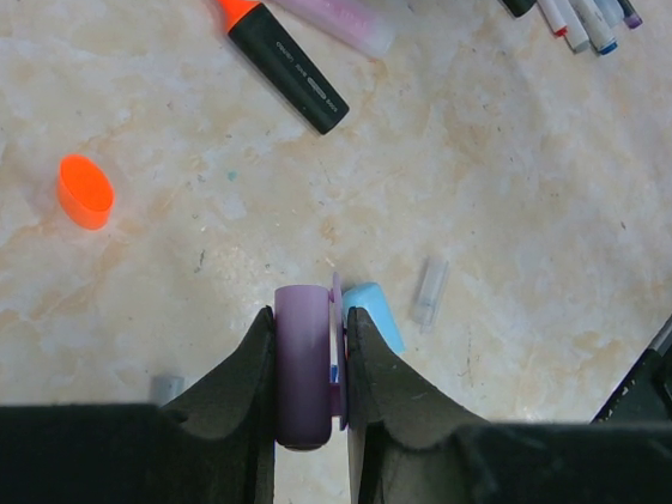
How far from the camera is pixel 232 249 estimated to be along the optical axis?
25.5cm

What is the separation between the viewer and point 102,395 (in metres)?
0.215

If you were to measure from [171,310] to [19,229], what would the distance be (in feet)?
0.236

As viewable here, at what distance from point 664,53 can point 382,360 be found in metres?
0.534

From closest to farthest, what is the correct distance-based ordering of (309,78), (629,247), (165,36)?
(165,36)
(309,78)
(629,247)

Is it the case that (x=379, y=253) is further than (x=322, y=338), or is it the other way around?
(x=379, y=253)

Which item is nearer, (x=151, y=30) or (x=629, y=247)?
(x=151, y=30)

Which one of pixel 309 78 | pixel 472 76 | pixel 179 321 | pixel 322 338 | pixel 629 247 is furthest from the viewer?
pixel 629 247

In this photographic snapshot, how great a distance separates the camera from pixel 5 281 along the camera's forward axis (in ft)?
0.674

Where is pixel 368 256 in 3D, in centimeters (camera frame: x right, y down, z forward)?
(1.8, 0.3, 29.3)

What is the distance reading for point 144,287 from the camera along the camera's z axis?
0.759 ft

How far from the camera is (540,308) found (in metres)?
0.353

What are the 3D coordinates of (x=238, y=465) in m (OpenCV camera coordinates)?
(-0.014, 0.030, 0.072)

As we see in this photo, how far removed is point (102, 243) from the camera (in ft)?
0.742

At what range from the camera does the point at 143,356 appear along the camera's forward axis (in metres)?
0.226

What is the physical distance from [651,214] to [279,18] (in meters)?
0.341

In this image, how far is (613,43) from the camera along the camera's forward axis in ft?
1.404

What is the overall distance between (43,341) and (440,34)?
302mm

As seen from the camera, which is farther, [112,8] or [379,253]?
[379,253]

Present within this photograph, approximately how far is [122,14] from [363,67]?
0.138 metres

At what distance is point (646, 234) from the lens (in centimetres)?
42.7

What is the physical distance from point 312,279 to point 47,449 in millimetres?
241

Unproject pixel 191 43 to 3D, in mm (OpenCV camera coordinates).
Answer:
(-75, -107, 263)
